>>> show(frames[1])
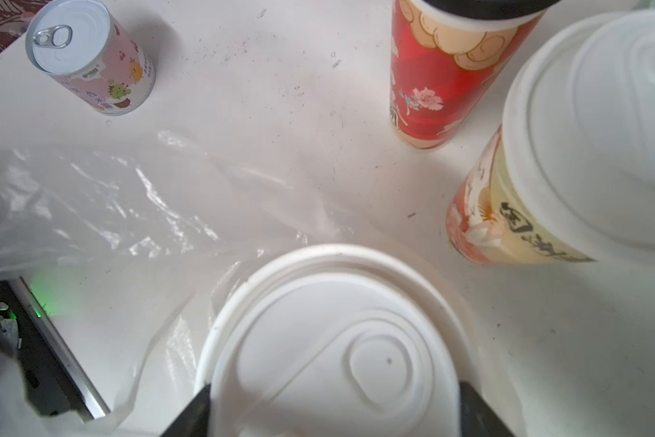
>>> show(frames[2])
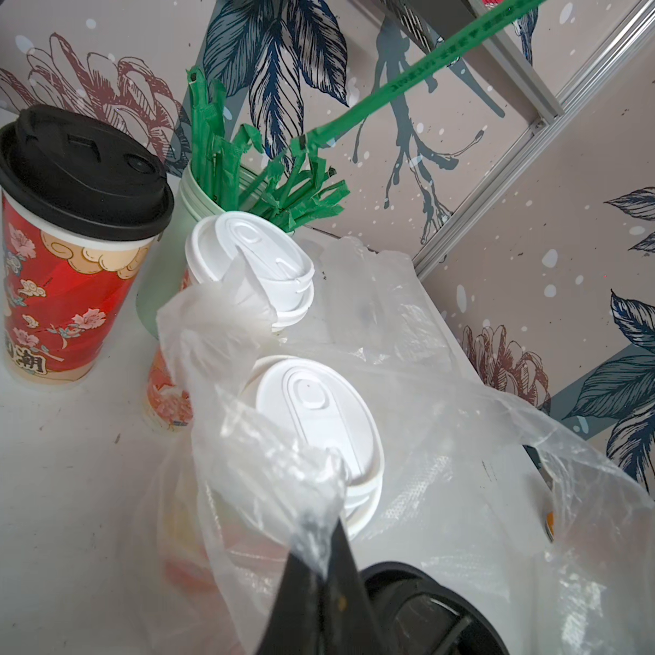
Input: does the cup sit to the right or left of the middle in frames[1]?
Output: right
